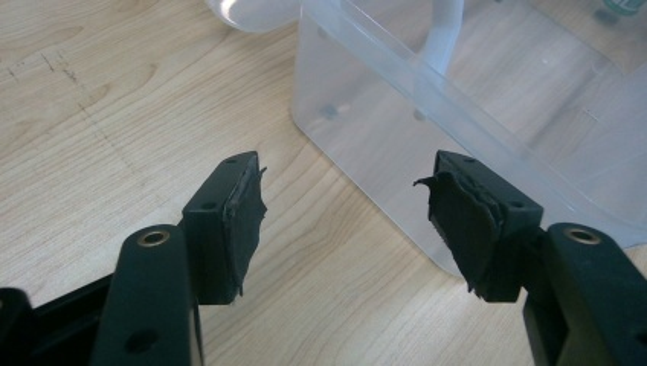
is the camera less than 4.4 inches away from pixel (93,124)
Reply YES or NO.
NO
Calculate the distance from pixel (612,127) to pixel (606,61).
3 inches
Is pixel (479,90) nearer the camera than the box wall at pixel (366,130), or is it the reverse? (Use 'NOT_FOUND' if it's out of view.)
the box wall at pixel (366,130)
